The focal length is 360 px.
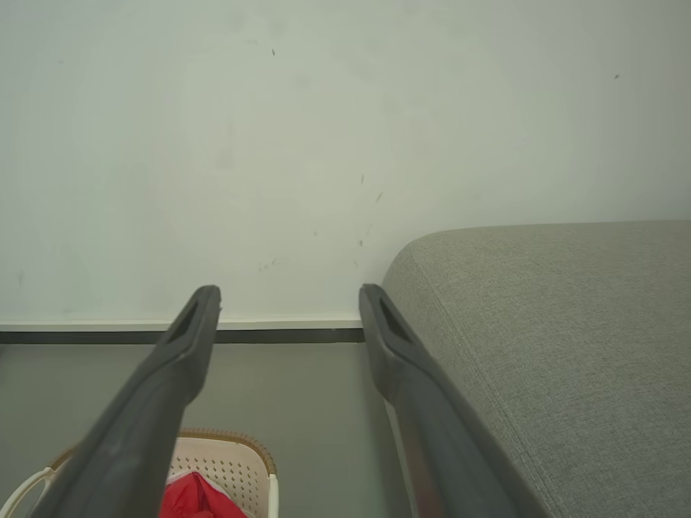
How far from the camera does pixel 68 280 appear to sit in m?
0.684

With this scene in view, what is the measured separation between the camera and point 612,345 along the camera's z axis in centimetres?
30.1

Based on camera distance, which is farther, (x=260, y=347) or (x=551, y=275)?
(x=260, y=347)

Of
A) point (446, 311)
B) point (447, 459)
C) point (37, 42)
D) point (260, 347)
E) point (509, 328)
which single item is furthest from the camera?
point (260, 347)

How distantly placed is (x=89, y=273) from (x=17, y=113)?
1.056 ft

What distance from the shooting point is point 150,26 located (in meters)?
0.519

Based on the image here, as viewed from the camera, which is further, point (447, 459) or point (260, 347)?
point (260, 347)

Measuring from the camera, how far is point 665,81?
60.8 centimetres

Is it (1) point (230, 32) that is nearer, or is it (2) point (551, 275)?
(2) point (551, 275)

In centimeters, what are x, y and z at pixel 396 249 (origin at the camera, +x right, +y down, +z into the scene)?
(10.0, -1.9, 70.9)

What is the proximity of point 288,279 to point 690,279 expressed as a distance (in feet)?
1.913

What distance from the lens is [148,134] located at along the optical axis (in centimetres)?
58.4

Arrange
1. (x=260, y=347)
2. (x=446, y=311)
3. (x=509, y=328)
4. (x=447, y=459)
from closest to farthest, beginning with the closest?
(x=447, y=459)
(x=509, y=328)
(x=446, y=311)
(x=260, y=347)

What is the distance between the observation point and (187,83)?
1.827 feet

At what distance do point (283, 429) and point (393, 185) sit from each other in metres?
0.483

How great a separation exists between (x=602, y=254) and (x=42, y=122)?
87.4 centimetres

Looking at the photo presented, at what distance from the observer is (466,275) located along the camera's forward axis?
16.82 inches

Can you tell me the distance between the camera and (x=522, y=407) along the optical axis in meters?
0.273

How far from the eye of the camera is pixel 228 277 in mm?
708

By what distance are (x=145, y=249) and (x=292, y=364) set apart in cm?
39.2

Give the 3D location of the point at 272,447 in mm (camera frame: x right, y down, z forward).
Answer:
(-122, 323, 559)

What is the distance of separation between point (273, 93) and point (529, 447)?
0.578 meters

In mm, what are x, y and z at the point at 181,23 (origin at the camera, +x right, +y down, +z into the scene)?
(-251, -364, 522)
